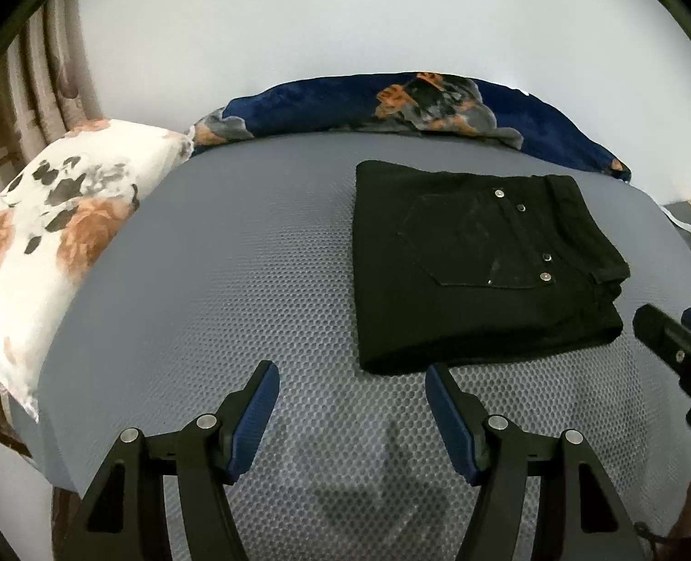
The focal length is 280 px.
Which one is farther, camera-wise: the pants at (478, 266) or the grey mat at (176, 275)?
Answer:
grey mat
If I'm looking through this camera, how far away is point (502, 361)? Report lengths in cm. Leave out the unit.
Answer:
18.4
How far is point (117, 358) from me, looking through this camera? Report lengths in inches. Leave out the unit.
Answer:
8.0
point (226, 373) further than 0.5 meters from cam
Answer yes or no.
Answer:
No
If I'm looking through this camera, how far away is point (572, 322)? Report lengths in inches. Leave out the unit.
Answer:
6.7
